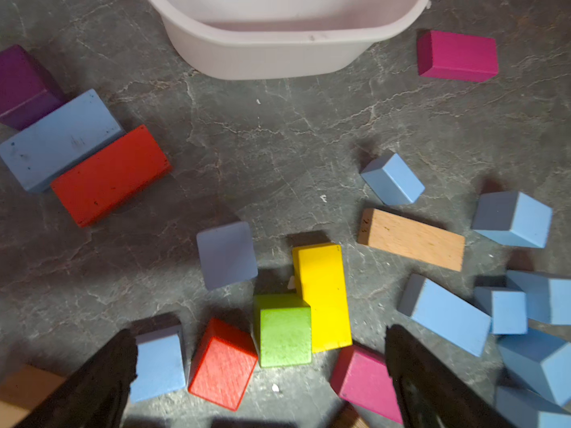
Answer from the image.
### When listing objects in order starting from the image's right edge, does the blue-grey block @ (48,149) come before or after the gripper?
After

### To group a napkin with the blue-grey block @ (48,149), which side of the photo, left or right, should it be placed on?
Left

